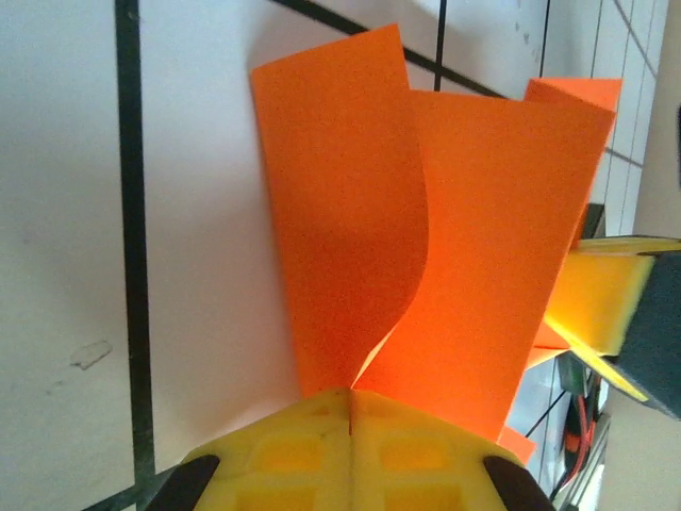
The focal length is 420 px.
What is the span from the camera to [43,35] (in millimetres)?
60

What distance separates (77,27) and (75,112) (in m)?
0.013

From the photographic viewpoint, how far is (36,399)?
6.6 cm

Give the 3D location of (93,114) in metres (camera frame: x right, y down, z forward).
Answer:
(-0.039, -0.023, 0.067)

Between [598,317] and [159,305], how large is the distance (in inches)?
4.98

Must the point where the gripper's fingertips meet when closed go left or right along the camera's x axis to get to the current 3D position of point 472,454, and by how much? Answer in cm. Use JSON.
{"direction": "right", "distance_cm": 1.9}

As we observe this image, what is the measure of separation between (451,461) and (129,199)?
68mm

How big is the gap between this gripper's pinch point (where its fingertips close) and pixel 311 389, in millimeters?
16

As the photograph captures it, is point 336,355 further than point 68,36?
Yes

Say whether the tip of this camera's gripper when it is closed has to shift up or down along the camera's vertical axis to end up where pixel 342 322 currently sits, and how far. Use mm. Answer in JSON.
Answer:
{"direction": "up", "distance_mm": 19}

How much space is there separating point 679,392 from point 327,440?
125mm

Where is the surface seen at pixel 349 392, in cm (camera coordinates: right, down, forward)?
(0.2, 2.8, 8.7)

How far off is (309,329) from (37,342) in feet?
0.178

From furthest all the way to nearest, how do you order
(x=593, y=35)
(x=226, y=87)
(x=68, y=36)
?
(x=593, y=35) → (x=226, y=87) → (x=68, y=36)

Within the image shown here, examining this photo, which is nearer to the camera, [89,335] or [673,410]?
[89,335]

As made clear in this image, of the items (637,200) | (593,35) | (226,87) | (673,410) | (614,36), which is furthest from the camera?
(637,200)

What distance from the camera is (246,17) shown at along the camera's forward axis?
0.276 ft

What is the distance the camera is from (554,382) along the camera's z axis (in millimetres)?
322

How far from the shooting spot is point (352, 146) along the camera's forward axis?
3.43 inches

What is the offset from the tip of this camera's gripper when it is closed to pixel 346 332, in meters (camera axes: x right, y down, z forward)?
(0.000, -0.017, 0.003)

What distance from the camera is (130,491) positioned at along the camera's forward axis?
8.0 cm

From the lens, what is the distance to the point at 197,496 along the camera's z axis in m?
0.055

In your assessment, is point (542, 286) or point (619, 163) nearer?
point (542, 286)

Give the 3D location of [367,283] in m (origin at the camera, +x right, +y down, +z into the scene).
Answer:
(0.006, 0.006, 0.094)

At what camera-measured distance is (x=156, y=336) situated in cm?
8.0

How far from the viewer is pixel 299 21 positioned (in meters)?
0.094

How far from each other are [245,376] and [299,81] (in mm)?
66
